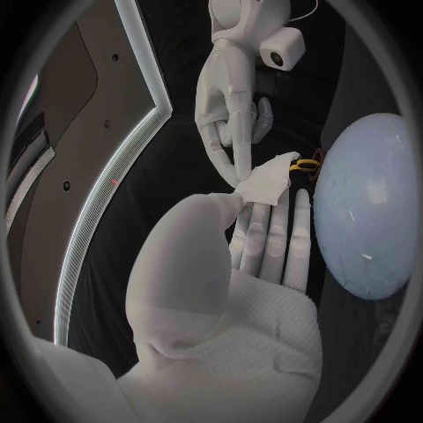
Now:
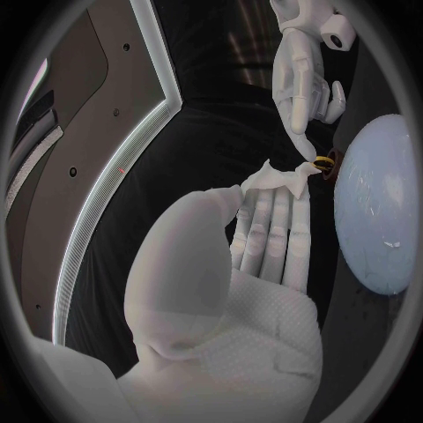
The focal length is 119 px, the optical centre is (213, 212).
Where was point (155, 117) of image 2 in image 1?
[146, 126]
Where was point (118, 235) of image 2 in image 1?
[113, 246]
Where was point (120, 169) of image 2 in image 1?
[113, 180]
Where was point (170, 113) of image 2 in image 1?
[160, 120]
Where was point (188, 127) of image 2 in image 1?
[178, 134]
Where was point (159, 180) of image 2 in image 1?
[152, 189]
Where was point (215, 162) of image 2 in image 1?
[205, 168]
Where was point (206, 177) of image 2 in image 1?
[197, 183]
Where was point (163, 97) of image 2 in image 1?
[153, 105]
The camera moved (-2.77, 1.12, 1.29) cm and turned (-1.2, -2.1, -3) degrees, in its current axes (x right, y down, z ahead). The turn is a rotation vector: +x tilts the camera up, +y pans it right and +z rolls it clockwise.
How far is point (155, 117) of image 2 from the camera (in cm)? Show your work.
Same point in image 1: (146, 126)
Lens distortion: too large to triangulate
Depth ≈ 112.6 cm
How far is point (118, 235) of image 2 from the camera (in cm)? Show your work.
Same point in image 1: (113, 246)
Lens distortion: too large to triangulate
Depth ≈ 83.4 cm
